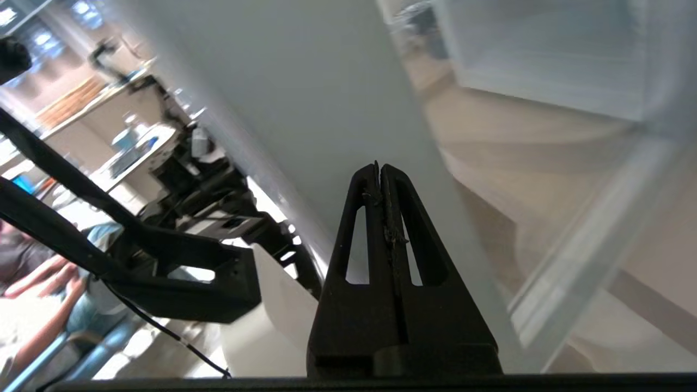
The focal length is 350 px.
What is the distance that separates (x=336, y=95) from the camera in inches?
5.22

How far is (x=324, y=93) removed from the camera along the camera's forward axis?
0.431 ft
